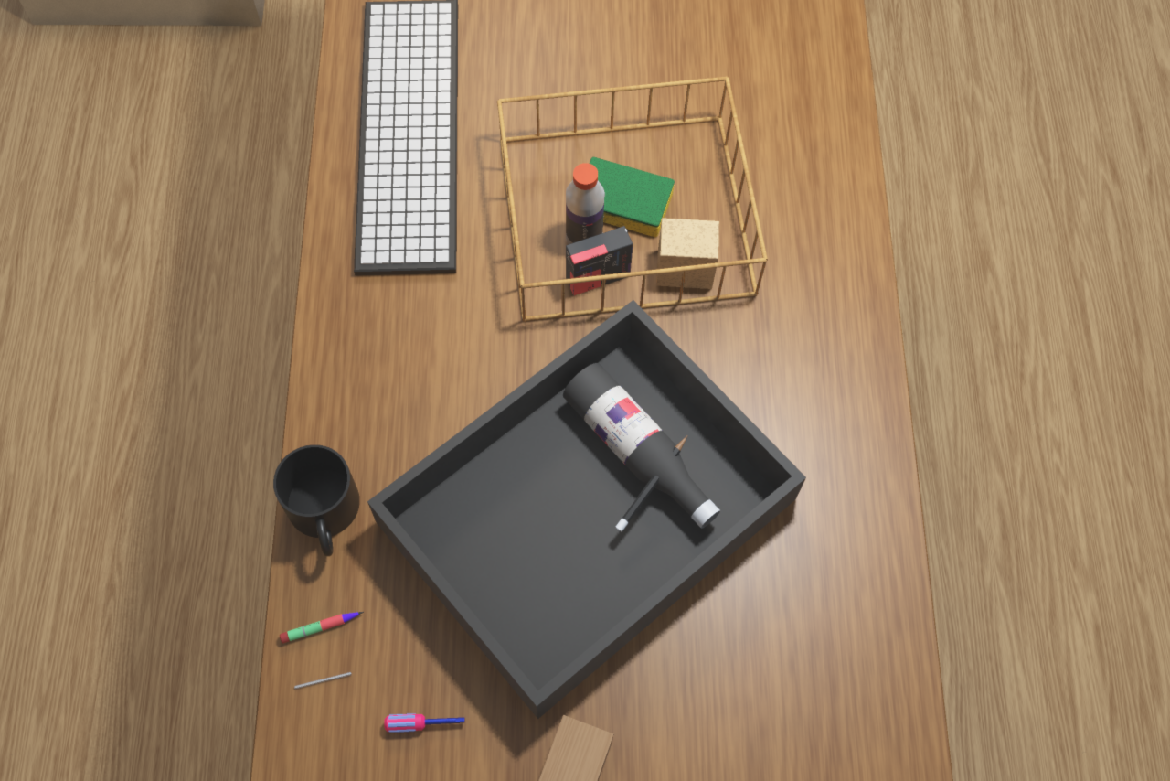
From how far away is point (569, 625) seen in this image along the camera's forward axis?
4.963 ft

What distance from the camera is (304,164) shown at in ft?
8.88

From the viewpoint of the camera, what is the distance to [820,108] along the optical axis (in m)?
1.81

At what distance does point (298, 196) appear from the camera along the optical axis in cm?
267.4

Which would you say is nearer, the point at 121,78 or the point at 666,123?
the point at 666,123

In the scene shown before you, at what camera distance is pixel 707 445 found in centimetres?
160.5

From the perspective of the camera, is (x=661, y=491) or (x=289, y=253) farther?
(x=289, y=253)

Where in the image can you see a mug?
(316, 491)

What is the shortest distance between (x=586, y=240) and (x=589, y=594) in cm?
43.2

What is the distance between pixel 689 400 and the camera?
1.63 meters

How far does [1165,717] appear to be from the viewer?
2.27m

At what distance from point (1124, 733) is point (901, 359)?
3.315 ft

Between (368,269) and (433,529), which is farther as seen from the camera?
(368,269)

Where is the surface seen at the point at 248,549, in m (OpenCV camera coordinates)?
(-0.603, 0.284, 2.371)

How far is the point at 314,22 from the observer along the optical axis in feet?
9.36

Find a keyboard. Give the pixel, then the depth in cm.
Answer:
[408,140], 176.7 cm

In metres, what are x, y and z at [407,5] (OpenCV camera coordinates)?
(-0.249, -0.540, 1.856)

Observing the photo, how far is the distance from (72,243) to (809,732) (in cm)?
183.7

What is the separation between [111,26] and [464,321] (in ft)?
5.28
